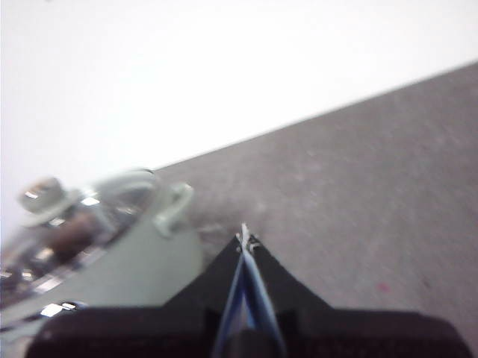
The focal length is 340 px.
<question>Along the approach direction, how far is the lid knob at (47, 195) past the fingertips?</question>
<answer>approximately 22.2 cm</answer>
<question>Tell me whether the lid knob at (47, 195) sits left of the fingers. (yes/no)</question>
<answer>yes</answer>
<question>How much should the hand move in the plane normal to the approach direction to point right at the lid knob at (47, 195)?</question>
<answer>21.5 cm to the left; 7.9 cm down</answer>
